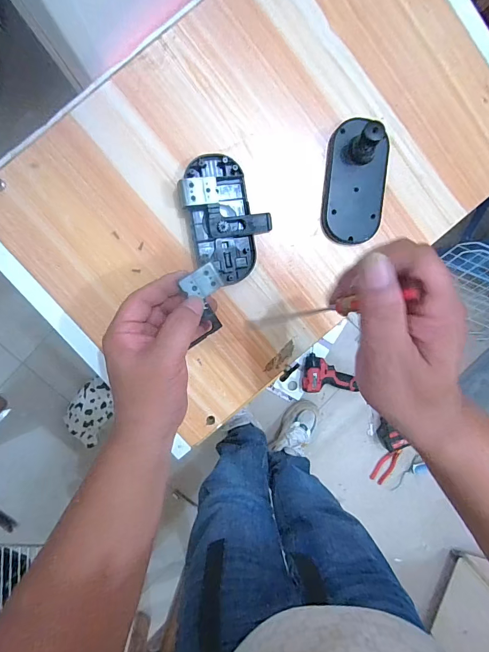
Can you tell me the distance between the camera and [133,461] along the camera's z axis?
284 millimetres

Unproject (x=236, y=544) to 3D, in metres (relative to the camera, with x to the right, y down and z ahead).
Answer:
(-0.014, 0.372, 0.621)

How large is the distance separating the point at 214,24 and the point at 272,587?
0.714 metres

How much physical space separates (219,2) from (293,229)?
23.3cm

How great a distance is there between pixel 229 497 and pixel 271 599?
241 mm

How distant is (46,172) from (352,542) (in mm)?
754

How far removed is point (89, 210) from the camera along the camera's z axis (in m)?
0.373

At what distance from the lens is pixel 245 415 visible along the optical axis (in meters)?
1.065

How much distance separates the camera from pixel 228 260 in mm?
379

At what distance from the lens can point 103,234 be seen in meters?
0.377

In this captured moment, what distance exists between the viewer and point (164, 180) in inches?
14.80

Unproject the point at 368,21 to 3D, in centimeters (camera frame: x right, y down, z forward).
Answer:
(12.9, -31.8, 37.7)

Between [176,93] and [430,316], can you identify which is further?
[176,93]

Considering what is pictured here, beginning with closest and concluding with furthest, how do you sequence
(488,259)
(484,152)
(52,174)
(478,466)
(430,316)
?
(430,316) < (478,466) < (52,174) < (484,152) < (488,259)

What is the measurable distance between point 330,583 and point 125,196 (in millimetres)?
633

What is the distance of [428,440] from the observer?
0.794 feet

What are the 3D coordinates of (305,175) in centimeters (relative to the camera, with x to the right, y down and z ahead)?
(6.6, -16.2, 39.3)

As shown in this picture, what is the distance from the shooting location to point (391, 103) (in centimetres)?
39.0

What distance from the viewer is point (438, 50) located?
38.3 cm

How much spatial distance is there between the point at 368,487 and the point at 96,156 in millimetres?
1256

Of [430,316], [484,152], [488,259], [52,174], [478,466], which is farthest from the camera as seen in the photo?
[488,259]

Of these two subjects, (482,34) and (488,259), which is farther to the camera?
(488,259)

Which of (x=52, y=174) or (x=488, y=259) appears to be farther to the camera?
(x=488, y=259)
